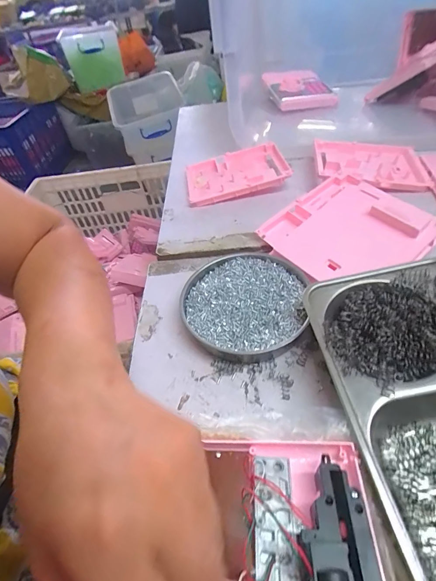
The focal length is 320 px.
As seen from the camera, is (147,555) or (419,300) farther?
(419,300)

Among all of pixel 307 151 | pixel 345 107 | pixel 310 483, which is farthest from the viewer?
pixel 345 107

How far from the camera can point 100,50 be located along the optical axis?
6.572 feet

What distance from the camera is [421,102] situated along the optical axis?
608mm

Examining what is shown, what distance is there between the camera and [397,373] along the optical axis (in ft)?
0.822

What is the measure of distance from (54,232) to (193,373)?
0.188m

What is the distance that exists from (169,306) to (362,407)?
0.227 metres

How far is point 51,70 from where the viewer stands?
6.998 ft

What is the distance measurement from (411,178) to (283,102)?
1.141 feet

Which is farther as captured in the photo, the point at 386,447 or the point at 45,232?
the point at 45,232

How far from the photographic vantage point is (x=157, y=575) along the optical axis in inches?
4.53

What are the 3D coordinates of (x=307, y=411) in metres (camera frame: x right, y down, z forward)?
(0.066, 0.089, 0.240)

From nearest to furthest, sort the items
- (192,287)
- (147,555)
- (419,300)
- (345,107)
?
(147,555), (419,300), (192,287), (345,107)

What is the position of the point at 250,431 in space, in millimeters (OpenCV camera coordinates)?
(24, 101, 233)

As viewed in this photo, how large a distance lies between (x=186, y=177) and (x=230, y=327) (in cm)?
33.6

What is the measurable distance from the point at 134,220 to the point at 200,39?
179.7 centimetres

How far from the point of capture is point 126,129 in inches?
60.84

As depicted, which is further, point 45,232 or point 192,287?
point 192,287

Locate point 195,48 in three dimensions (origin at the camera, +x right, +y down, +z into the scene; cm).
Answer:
(-16.3, -175.6, 235.5)

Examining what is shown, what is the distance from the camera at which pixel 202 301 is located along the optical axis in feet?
1.146

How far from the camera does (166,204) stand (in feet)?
1.679

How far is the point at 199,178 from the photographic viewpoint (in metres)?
0.544

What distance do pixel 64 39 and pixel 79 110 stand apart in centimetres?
37.6
